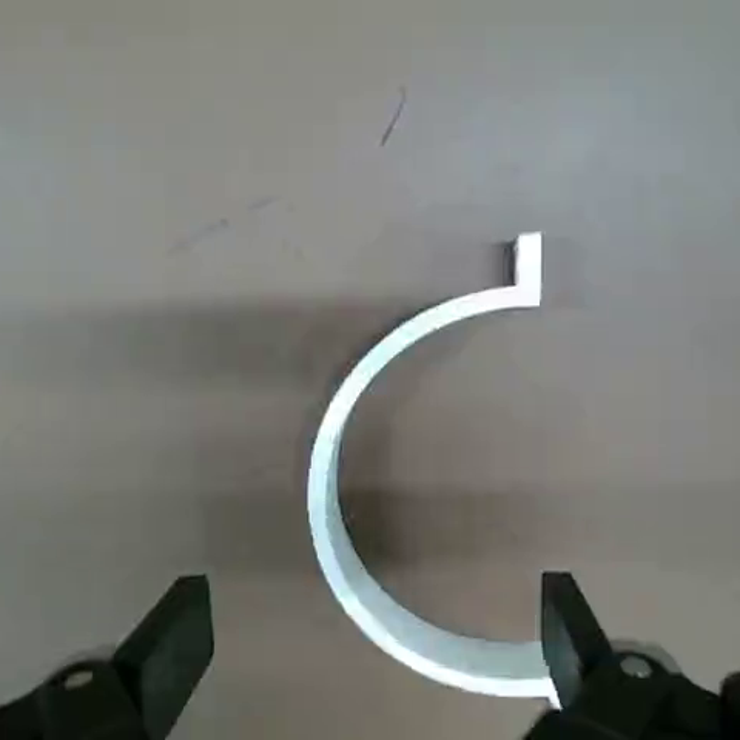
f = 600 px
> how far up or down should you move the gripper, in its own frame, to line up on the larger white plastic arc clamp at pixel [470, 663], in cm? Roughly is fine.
7 centimetres down.
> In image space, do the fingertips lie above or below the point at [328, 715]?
Above.
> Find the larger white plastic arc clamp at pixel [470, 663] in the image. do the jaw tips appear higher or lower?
Higher.
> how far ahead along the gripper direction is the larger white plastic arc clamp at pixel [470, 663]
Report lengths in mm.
69 millimetres.
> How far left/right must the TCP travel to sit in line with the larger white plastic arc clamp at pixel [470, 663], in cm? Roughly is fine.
3 centimetres to the right.
